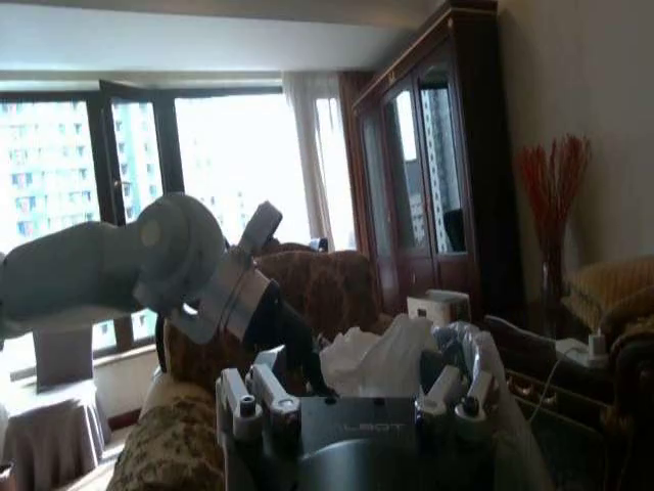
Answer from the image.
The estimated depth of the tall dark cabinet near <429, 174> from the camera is 2.61 m.
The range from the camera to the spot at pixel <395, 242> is 3.19 m.
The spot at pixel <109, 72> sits 3.05 m from the camera.
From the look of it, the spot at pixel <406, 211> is 2.96 m from the camera.
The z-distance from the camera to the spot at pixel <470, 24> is 2.21 m.
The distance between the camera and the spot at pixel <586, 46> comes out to 1.85 m.
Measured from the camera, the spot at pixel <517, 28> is 2.21 m away.
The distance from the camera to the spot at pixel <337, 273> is 1.49 m.
